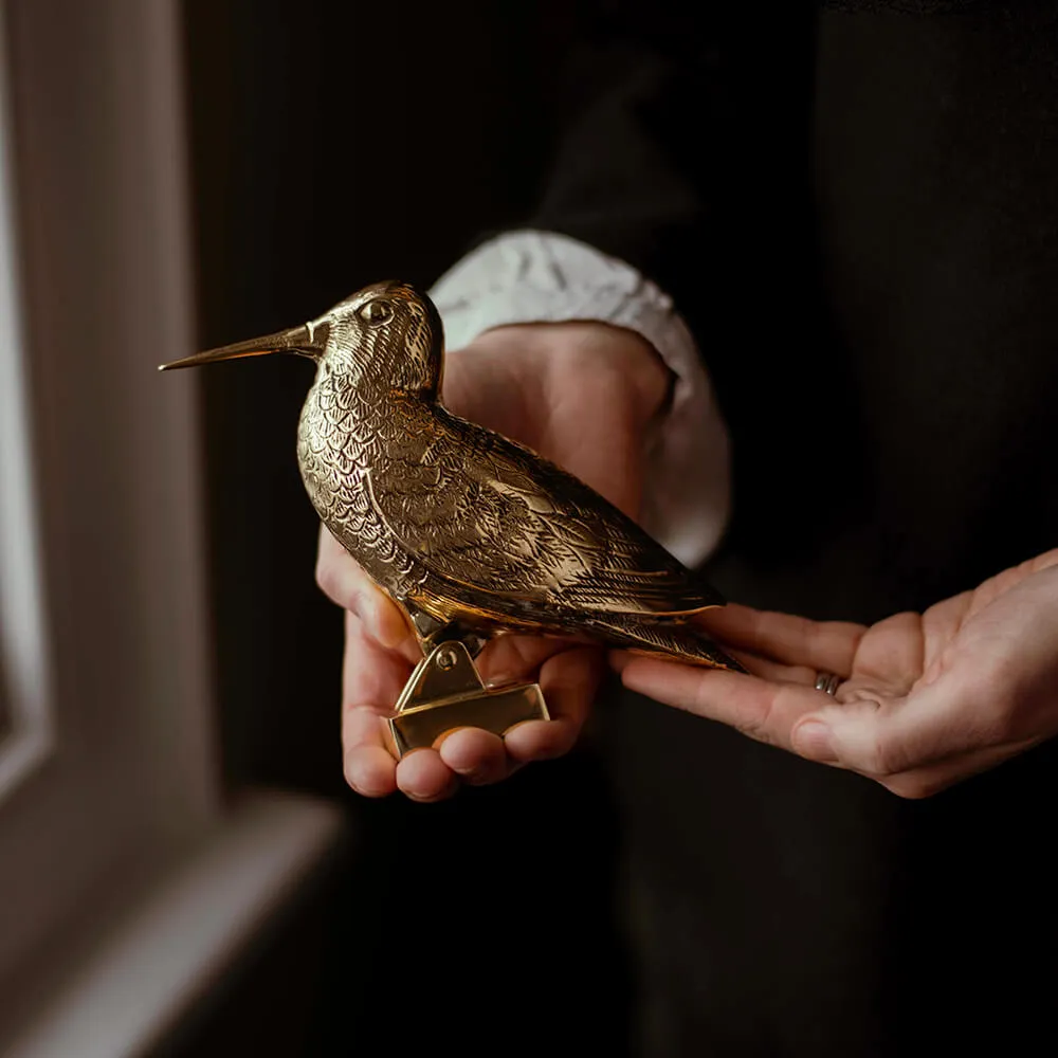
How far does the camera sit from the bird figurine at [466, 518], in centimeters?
40.8 centimeters, roughly.
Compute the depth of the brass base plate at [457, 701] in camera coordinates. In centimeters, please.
About 42.2 centimeters.
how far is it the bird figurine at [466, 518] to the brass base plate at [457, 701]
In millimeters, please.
50 millimeters or so.
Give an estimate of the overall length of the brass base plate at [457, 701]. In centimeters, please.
Maybe 3.8 centimeters.
